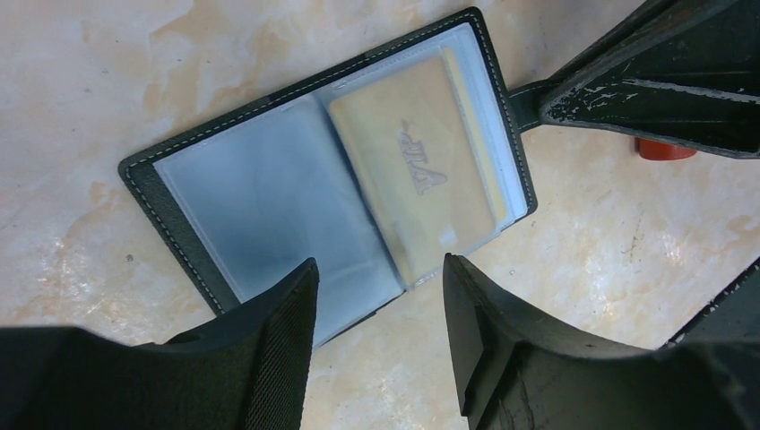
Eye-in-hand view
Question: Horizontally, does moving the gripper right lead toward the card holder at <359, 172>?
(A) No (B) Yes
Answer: A

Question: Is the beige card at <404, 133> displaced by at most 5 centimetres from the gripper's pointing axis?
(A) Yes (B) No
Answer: A

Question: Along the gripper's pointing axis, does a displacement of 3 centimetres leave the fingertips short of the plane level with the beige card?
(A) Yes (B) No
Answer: A

